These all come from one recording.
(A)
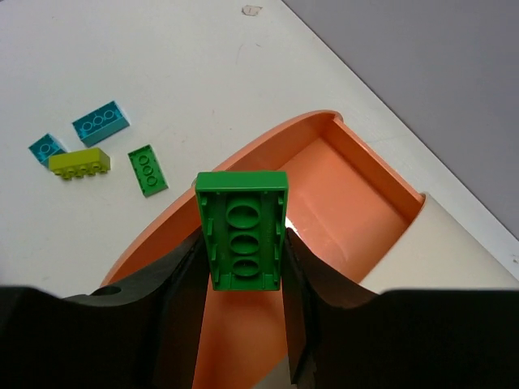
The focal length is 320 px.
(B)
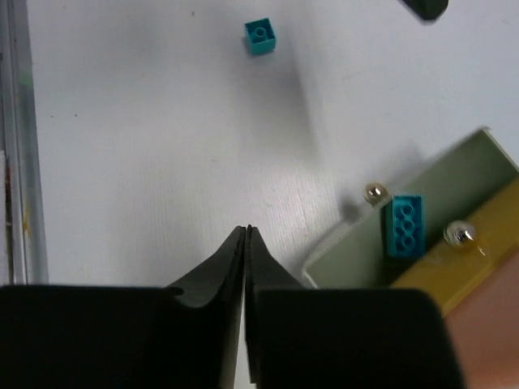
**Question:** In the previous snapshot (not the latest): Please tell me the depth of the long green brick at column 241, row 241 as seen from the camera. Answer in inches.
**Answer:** Looks like 5 inches.

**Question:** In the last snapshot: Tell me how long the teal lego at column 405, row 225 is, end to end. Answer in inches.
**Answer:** 2 inches, roughly.

